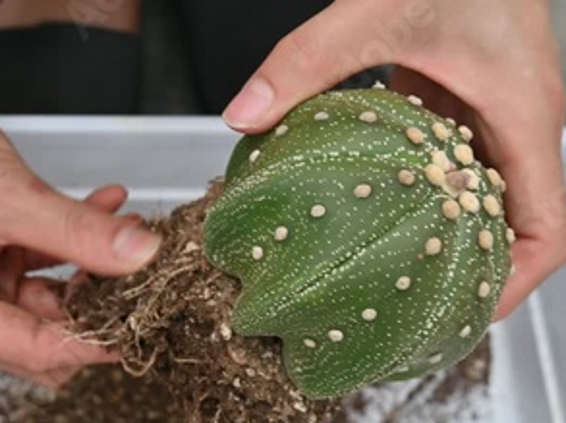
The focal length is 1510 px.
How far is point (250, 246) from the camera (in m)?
0.471
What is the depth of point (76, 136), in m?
0.635
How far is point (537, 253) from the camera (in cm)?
53.6
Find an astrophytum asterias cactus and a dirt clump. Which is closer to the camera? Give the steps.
Astrophytum asterias cactus: at (360, 240), depth ≈ 44.6 cm
Dirt clump: at (201, 348), depth ≈ 51.8 cm
Comparison: 44.6 < 51.8
Closer to the camera: astrophytum asterias cactus
